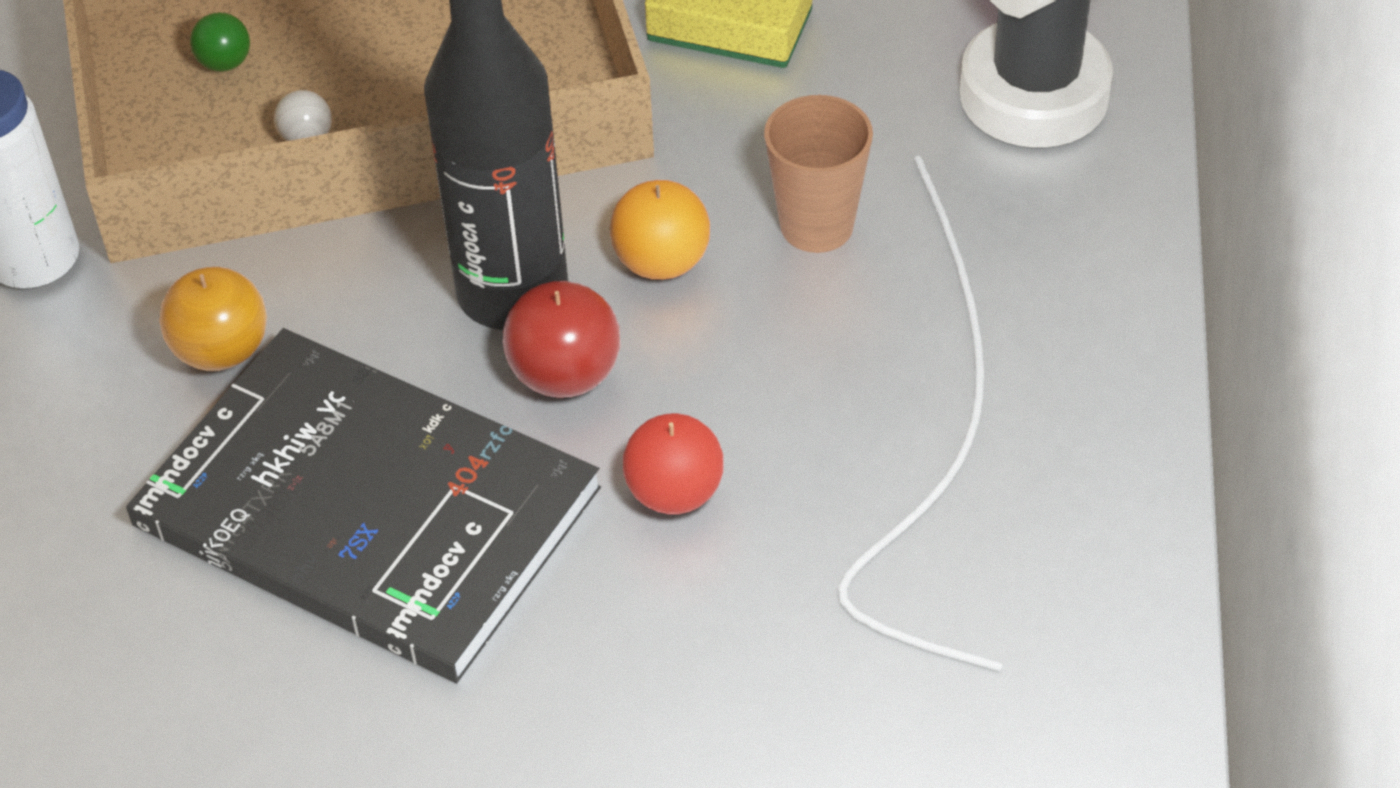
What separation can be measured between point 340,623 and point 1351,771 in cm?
58.9

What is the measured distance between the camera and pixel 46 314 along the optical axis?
161.0cm

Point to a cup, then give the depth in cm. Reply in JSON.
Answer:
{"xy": [818, 193], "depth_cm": 157.2}

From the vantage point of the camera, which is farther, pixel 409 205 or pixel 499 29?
pixel 409 205

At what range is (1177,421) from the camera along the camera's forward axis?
1528 millimetres

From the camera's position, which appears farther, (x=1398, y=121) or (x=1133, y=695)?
(x=1133, y=695)

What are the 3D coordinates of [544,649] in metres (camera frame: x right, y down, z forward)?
(-0.092, 0.152, 1.432)

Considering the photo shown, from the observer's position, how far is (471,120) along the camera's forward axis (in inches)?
56.88

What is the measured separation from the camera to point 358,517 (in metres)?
1.47

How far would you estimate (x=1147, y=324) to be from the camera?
158.0 cm

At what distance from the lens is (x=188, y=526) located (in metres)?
1.47

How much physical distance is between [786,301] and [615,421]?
0.490 feet

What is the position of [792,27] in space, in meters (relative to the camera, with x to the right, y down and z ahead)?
(0.066, -0.263, 1.728)

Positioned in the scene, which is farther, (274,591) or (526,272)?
(526,272)

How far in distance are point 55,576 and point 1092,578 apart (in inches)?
24.86

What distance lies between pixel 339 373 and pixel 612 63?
0.35m

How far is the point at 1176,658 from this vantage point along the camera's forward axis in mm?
1417

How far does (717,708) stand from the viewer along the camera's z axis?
1.40 meters
